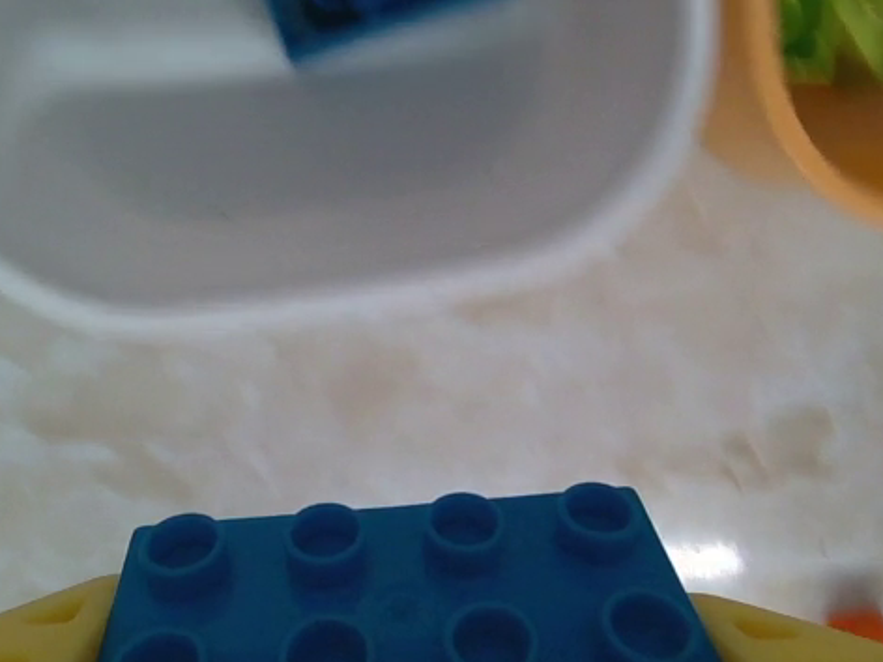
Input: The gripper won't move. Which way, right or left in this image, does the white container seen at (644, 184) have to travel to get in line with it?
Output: Left.
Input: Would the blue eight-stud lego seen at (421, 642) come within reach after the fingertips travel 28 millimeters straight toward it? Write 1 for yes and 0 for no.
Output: 1
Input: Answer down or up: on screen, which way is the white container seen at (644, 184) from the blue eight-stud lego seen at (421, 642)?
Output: Up.
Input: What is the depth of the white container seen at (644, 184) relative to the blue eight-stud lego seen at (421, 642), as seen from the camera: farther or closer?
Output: Farther.
